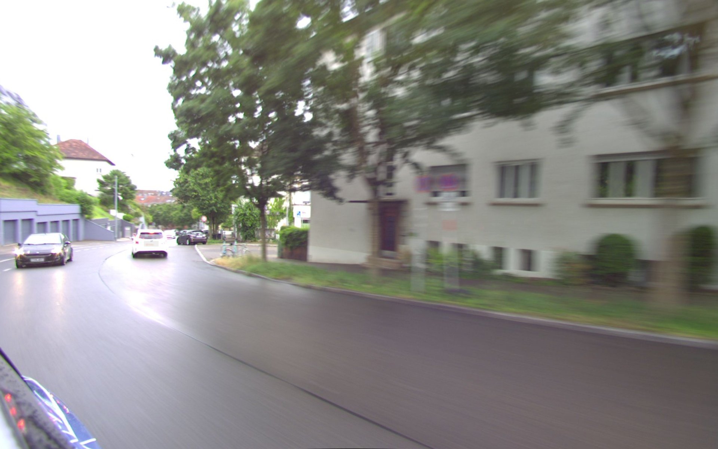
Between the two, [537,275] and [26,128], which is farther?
[26,128]

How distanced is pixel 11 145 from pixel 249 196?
43.1 metres

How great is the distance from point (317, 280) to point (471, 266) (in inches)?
197

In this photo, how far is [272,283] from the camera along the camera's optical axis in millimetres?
12640

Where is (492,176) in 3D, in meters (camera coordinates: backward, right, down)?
(-12.27, 4.58, -1.50)

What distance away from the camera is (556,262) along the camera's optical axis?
1090 centimetres

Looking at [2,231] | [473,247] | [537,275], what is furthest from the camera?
[2,231]

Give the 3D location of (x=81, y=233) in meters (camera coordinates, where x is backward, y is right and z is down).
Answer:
(-48.07, -34.99, 1.25)

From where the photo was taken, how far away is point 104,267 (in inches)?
629

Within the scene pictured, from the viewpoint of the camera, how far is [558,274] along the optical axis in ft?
35.0

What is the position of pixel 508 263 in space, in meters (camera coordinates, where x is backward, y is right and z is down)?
(-11.93, 4.94, 1.25)

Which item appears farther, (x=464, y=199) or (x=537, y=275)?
(x=464, y=199)

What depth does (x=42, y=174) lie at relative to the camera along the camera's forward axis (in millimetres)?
43320

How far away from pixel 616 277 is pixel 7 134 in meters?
51.2

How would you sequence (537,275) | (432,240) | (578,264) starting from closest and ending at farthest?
(578,264)
(537,275)
(432,240)

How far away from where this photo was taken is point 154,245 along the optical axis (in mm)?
20182

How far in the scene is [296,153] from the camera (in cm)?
1115

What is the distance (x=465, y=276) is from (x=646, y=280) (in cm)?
459

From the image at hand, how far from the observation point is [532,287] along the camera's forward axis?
31.8 feet

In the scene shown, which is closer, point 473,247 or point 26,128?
point 473,247

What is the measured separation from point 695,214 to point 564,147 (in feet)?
11.0

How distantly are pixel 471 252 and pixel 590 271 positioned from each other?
3.70 metres

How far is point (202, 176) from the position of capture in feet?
130
